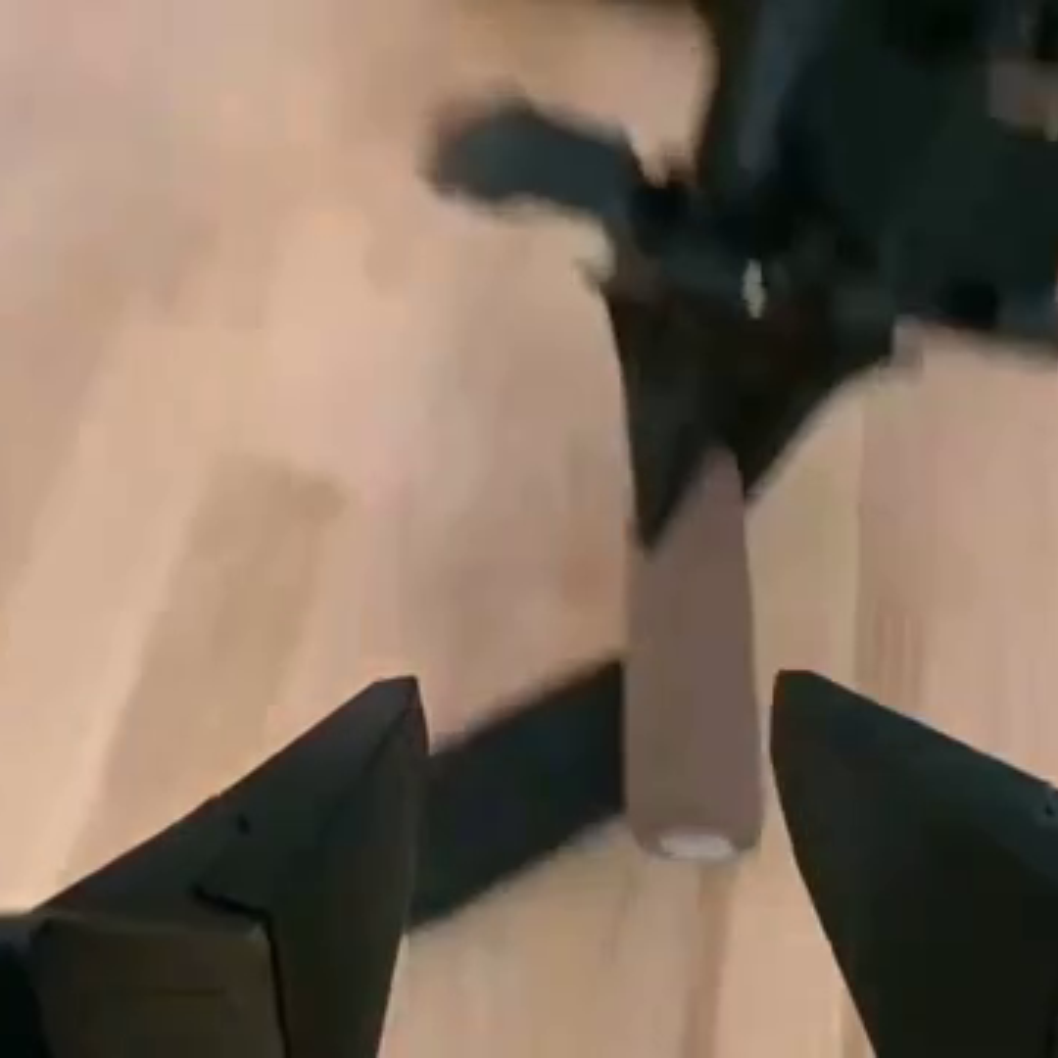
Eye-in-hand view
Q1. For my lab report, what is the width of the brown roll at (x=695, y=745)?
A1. about 0.032 metres

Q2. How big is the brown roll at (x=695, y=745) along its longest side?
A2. about 0.094 metres

